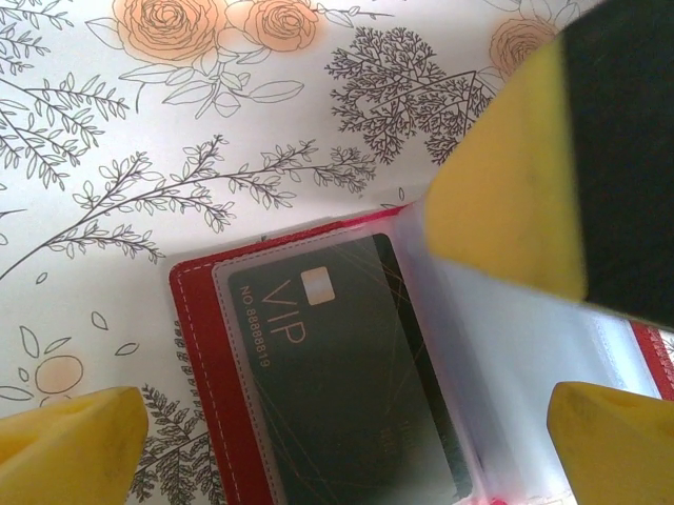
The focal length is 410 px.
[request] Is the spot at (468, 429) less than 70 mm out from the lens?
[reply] no
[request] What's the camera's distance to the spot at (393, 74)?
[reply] Depth: 161 mm.
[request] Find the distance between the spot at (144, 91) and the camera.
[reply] Approximately 143 mm.
